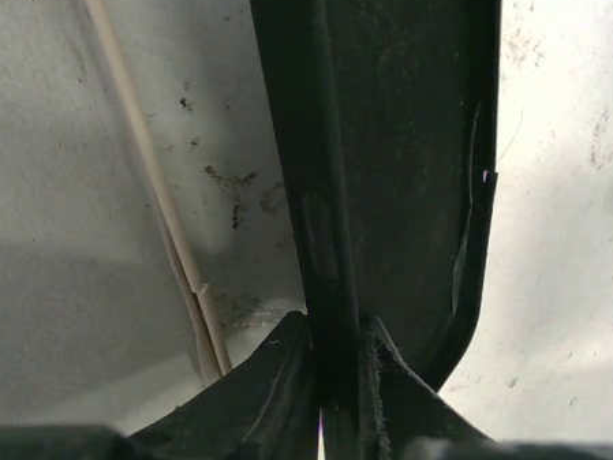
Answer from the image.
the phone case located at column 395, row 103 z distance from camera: 14 centimetres
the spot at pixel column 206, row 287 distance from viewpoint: 14 centimetres
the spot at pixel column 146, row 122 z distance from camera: 12 centimetres
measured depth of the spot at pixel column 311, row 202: 12 centimetres
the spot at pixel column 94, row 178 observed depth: 12 centimetres
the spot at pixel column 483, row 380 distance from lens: 24 centimetres
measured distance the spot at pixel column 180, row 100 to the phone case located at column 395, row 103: 5 centimetres
